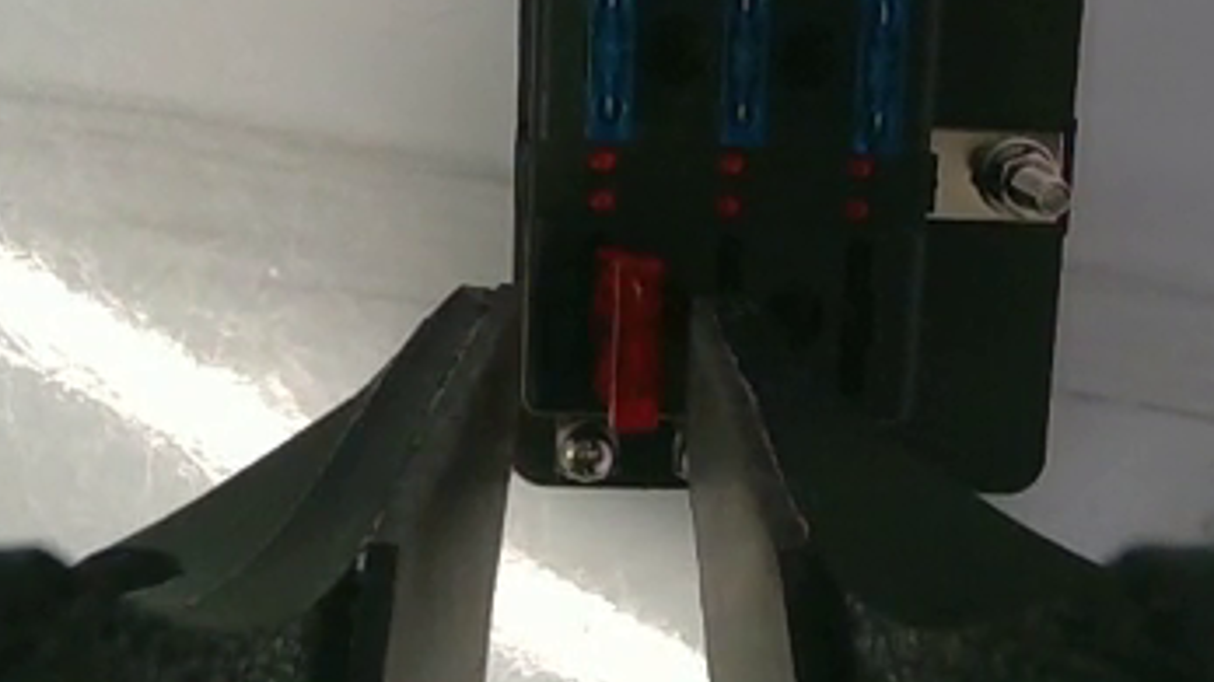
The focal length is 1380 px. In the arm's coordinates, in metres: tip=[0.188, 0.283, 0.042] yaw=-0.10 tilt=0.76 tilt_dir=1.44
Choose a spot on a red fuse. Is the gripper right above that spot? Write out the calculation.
Red fuse: pixel (627, 278)
Spot straight below the gripper: (574, 298)
Gap right in the picture ≈ 0.006 m
Gap up in the picture ≈ 0.003 m
Picture right, in the arm's axes = (cos(yaw), sin(yaw)) = (cos(-0.10), sin(-0.10)) = (0.995, -0.100)
Picture up, in the arm's axes = (-sin(yaw), cos(yaw)) = (0.100, 0.995)
Move = gap right × picture right + gap up × picture up = 0.006 × (0.995, -0.100) + 0.003 × (0.100, 0.995) = (0.006, 0.002) m
Goal = tip + move = (0.188, 0.283) + (0.006, 0.002) = (0.194, 0.285) m
Length of the move = √(0.006² + 0.002²) = 0.006 m
Lined up (within 0.02 m)? 0.006 < 0.02, so yes
